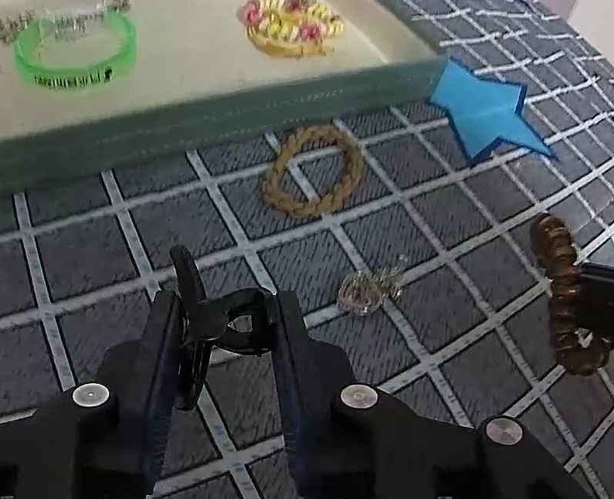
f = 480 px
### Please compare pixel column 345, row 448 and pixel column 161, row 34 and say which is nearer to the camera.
Pixel column 345, row 448, by the look of it.

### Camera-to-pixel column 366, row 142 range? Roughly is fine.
Close to 256mm.

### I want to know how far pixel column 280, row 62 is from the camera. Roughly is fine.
It's roughly 278mm from the lens.

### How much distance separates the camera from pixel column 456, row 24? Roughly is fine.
Pixel column 456, row 24 sits about 380mm away.

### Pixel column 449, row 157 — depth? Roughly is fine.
The depth is 266mm.

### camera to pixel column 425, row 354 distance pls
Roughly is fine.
Approximately 190mm.

